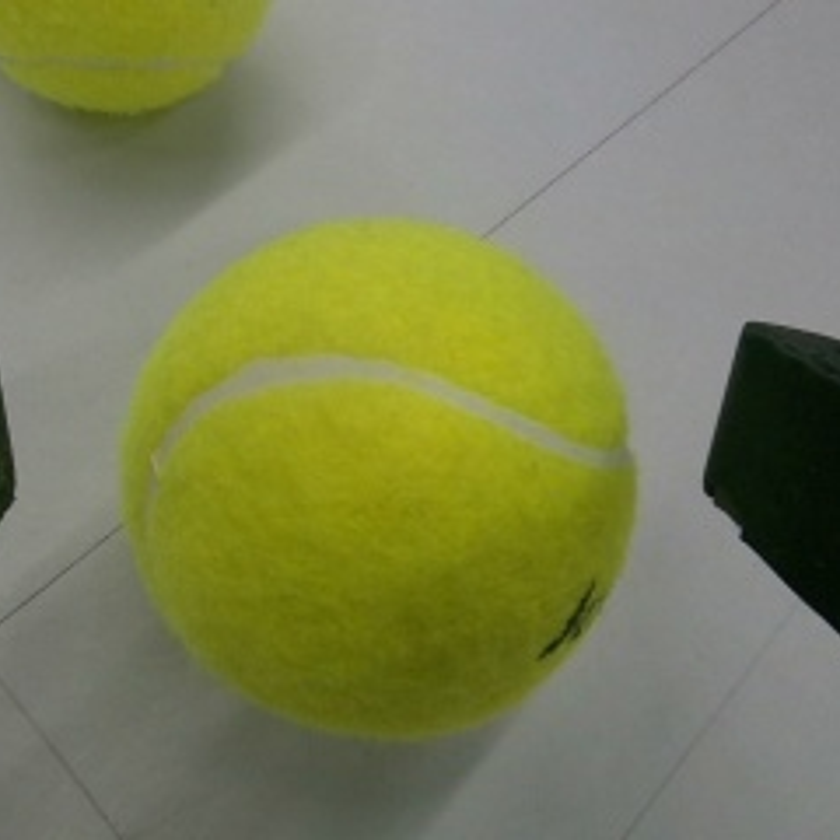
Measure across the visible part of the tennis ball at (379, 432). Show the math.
Physical size ≈ 5.5 cm
Opposite edges: (379, 222), (379, 736)
Size in the image = 736 - 222 = 514 px
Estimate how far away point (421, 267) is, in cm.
8.1
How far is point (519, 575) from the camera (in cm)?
7.5
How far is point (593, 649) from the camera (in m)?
0.131
